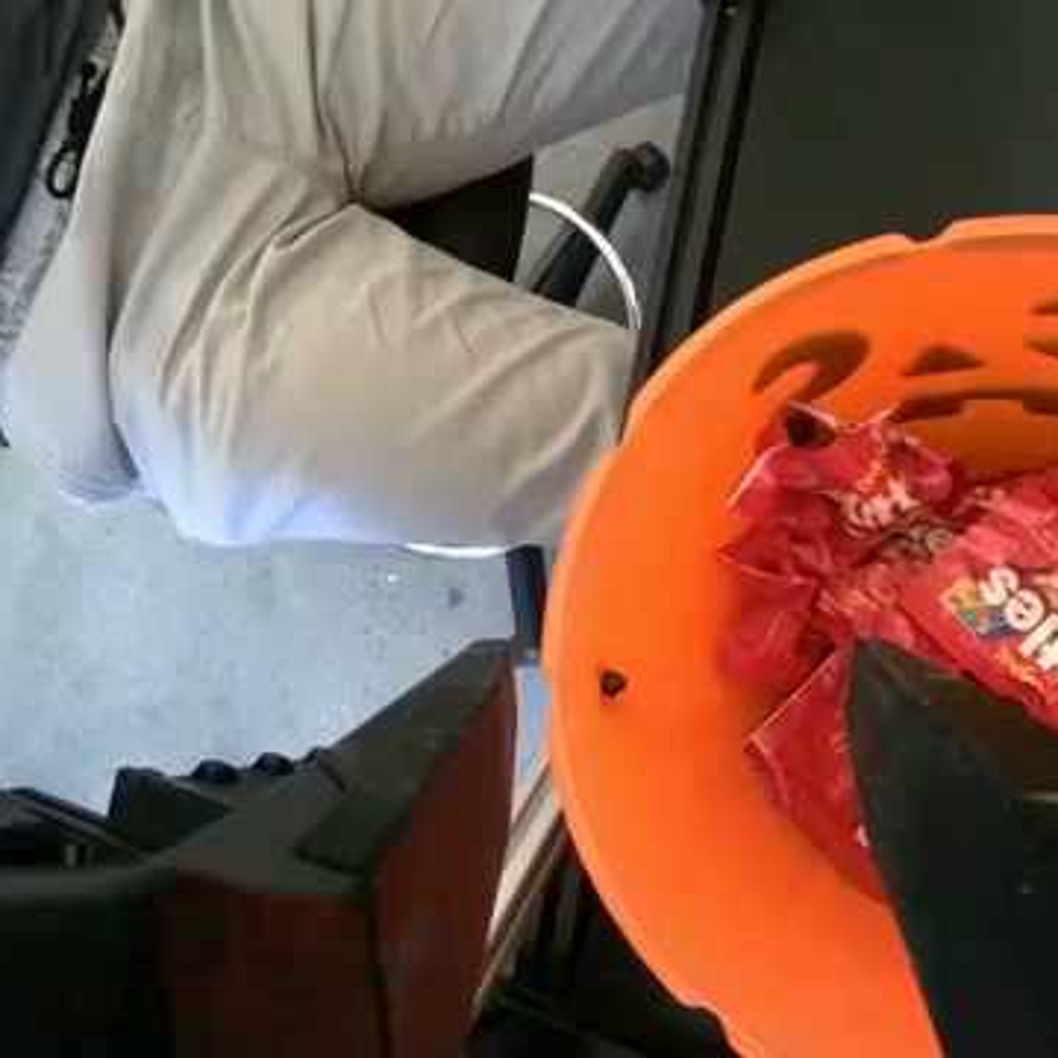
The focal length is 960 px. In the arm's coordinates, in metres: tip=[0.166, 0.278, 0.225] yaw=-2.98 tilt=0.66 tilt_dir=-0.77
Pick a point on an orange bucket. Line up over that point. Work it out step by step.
Orange bucket: pixel (659, 504)
Spot straight below the gripper: (915, 678)
Error right in the picture: about -0.044 m
Error up in the picture: about 0.041 m
Picture right, in the arm's axes = (cos(yaw), sin(yaw)) = (cos(-2.98), sin(-2.98)) = (-0.987, -0.161)
Picture up, in the arm's axes = (-sin(yaw), cos(yaw)) = (0.161, -0.987)
Move = error right * picture right + error up * picture up = -0.044 * (-0.987, -0.161) + 0.041 * (0.161, -0.987) = (0.050, -0.033) m
Target = tip + move = (0.166, 0.278) + (0.050, -0.033) = (0.216, 0.245) m
Distance to move = sqrt(0.050^2 + (-0.033)^2) = 0.060 m
Lined up before moving (within 0.02 m)? 0.060 >= 0.02, so no
